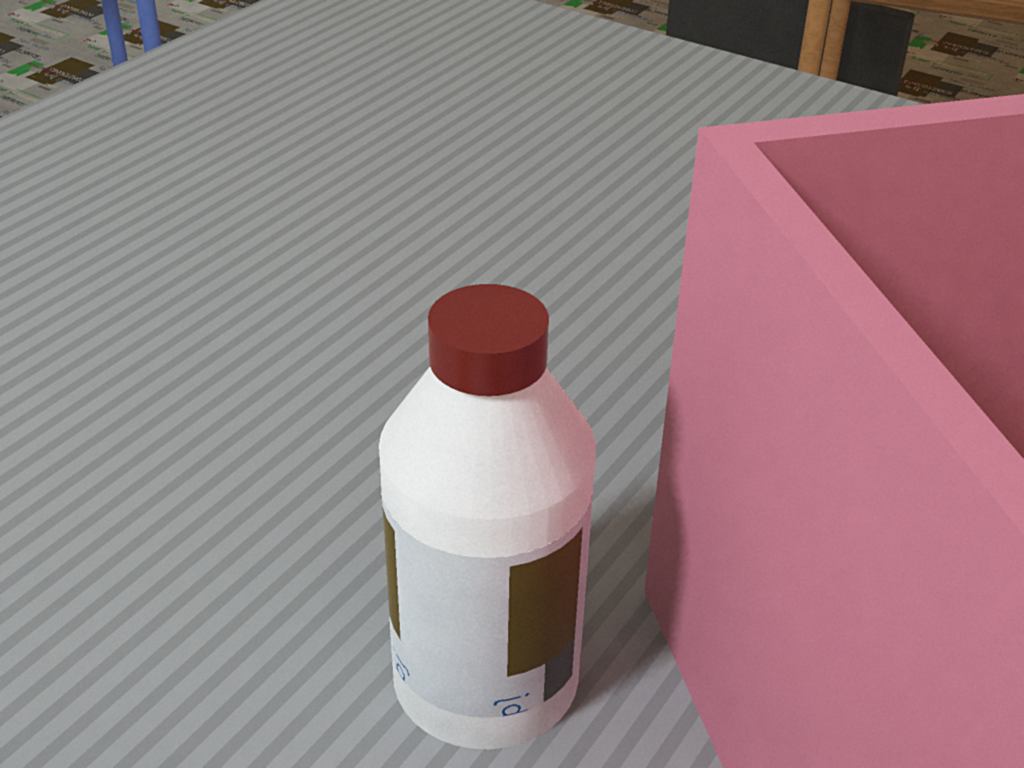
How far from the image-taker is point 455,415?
316 mm

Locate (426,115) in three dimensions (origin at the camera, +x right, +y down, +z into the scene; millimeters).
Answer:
(-47, -147, 701)

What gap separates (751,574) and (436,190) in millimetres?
354

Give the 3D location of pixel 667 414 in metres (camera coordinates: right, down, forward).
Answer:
(0.046, 0.009, 0.377)

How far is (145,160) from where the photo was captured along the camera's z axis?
0.655 m

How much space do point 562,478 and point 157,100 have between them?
0.475 metres

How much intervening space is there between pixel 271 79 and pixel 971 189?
0.487 meters

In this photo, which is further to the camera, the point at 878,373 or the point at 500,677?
the point at 500,677

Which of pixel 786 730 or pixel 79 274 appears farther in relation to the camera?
pixel 79 274

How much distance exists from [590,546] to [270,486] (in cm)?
11.8

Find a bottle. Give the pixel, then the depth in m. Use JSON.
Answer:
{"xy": [486, 526], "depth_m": 0.319}

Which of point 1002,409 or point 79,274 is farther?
point 79,274

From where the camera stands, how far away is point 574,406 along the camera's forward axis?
34.0 centimetres

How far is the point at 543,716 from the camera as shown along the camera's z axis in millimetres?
375

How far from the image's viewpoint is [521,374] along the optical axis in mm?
310

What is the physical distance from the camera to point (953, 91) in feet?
7.987

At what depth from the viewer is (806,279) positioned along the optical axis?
0.273m

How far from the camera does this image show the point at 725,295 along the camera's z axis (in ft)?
1.048
